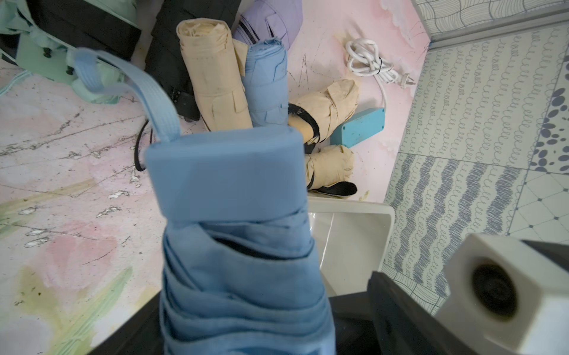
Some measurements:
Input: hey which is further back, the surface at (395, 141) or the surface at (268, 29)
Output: surface at (395, 141)
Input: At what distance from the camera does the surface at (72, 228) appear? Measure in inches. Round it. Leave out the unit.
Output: 8
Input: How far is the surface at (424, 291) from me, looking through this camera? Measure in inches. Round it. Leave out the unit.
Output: 23
